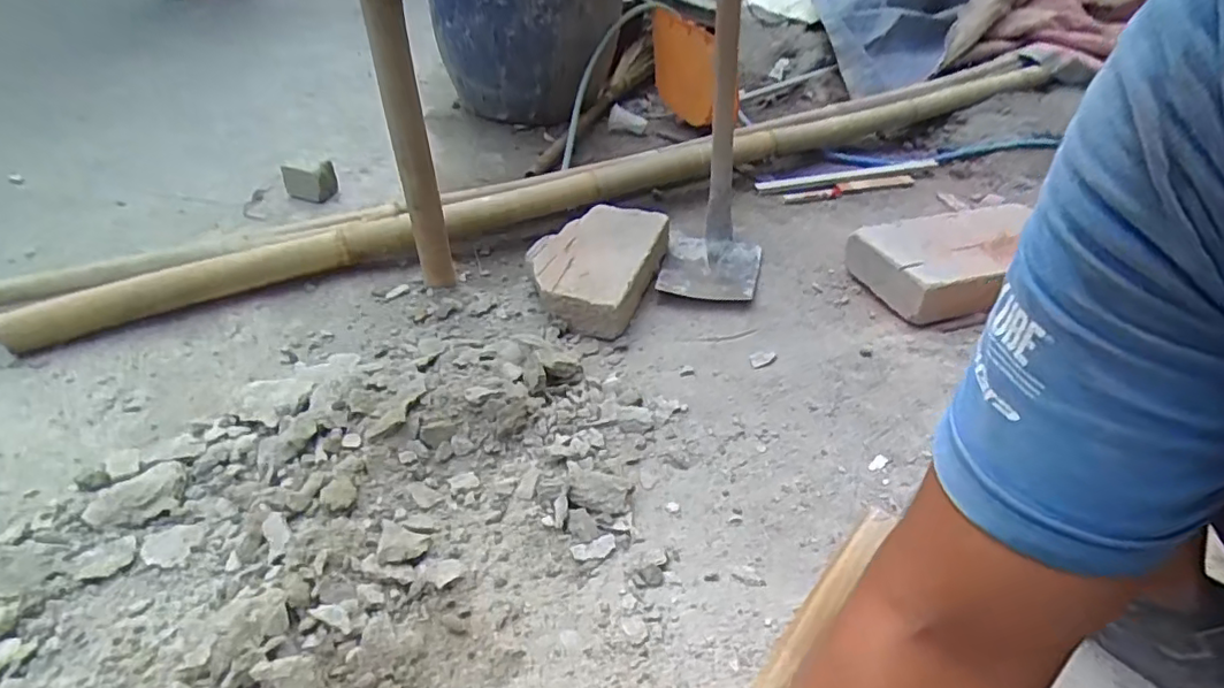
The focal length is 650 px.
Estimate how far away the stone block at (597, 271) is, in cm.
111.0
